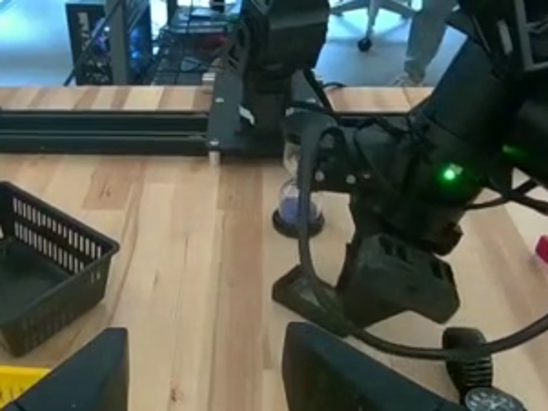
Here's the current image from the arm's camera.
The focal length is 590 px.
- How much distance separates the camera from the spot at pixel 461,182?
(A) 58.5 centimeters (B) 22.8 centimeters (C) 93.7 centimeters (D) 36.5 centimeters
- (D) 36.5 centimeters
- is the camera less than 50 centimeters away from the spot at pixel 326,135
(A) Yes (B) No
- (A) Yes
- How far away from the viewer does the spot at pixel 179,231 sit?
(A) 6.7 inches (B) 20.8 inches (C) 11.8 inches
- (B) 20.8 inches
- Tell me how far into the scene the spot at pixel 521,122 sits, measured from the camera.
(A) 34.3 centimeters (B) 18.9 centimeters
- (A) 34.3 centimeters
